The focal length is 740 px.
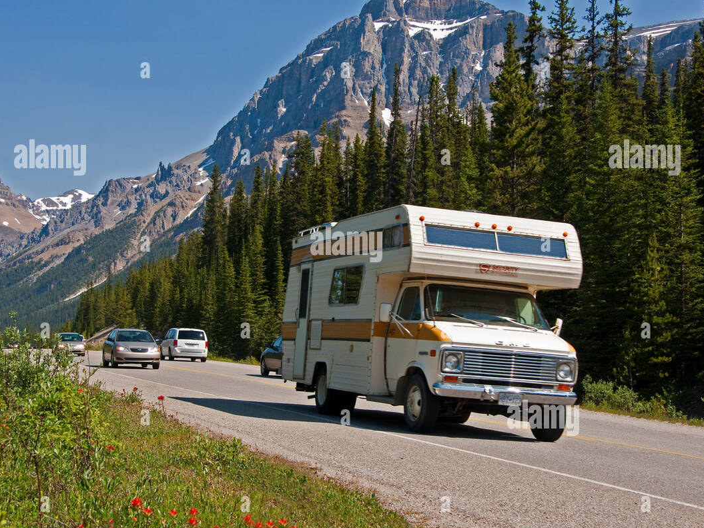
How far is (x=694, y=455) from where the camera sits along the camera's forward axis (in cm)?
1133

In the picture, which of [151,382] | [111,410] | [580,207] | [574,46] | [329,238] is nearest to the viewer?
[111,410]

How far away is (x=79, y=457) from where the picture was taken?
7.00 metres

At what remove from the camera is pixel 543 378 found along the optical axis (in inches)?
455

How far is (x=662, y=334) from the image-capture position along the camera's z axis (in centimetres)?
3503

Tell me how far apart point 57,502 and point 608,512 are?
4833 mm

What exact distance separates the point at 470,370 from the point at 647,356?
26.9 m

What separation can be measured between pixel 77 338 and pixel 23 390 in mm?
33944

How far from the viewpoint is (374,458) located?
9768 mm

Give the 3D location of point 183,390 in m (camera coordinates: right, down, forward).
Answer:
(-4.58, 3.44, 20.20)

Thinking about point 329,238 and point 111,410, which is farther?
point 329,238

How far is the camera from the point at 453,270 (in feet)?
40.0

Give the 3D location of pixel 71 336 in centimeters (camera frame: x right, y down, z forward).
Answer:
(-1641, 421, 4328)

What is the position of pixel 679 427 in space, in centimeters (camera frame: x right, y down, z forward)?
(713, 356, 1620)

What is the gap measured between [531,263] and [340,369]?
4.12 metres

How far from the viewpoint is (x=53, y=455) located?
6816 mm

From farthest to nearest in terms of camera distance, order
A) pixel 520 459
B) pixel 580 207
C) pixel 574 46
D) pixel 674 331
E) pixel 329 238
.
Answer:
pixel 574 46, pixel 580 207, pixel 674 331, pixel 329 238, pixel 520 459

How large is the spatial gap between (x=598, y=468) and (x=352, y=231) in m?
6.66

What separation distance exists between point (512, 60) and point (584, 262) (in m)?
18.5

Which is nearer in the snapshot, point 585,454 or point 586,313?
point 585,454

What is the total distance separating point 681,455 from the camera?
1122cm

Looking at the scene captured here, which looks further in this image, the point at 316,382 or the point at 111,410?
the point at 316,382

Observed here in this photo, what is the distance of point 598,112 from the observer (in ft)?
144
